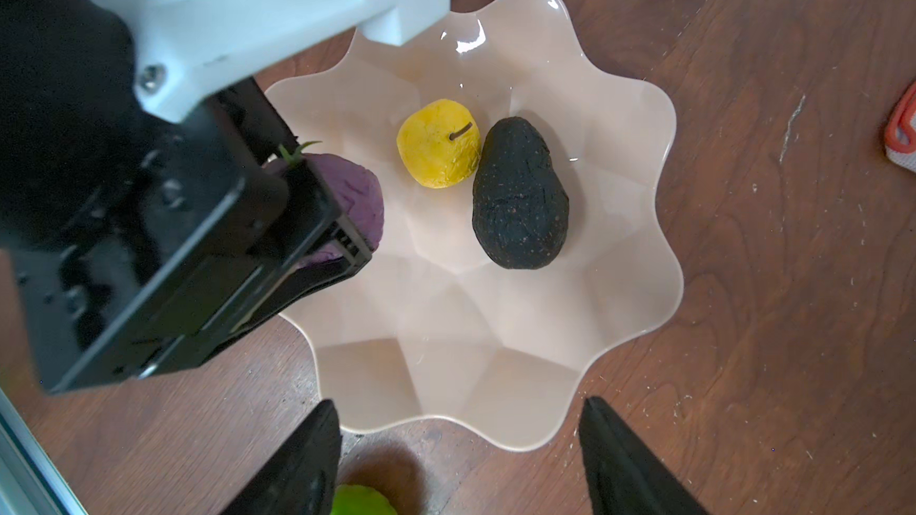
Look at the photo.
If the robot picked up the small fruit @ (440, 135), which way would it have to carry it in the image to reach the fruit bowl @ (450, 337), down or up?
Down.

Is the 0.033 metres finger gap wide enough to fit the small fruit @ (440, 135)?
Nope.

